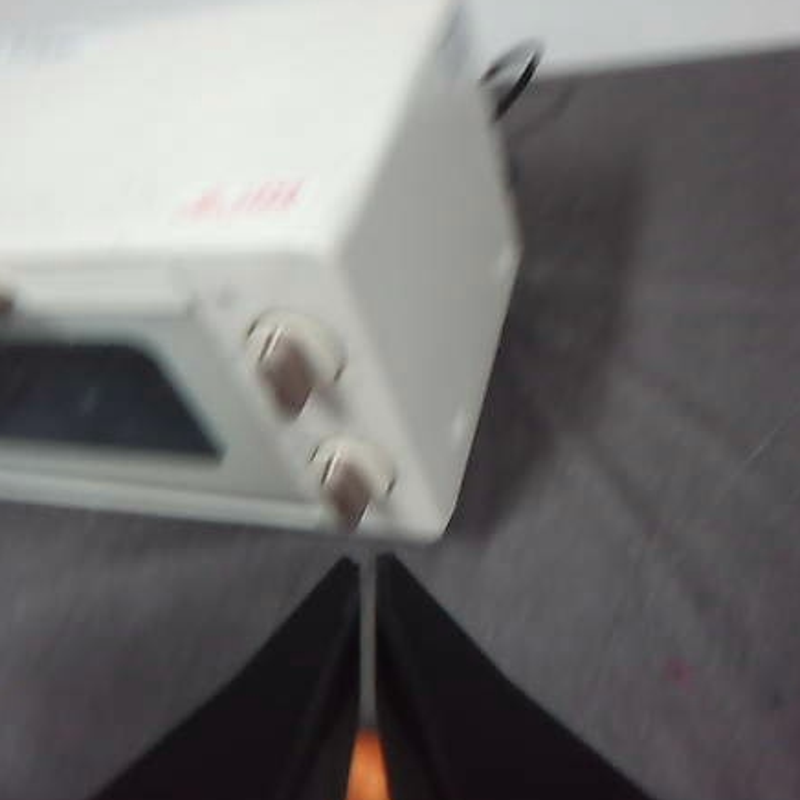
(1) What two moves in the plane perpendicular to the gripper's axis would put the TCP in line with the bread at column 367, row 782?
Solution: Right: 0.1 cm, then down: 18.3 cm.
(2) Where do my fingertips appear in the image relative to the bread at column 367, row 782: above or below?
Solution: Above.
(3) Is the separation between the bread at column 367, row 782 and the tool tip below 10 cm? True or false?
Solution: False.
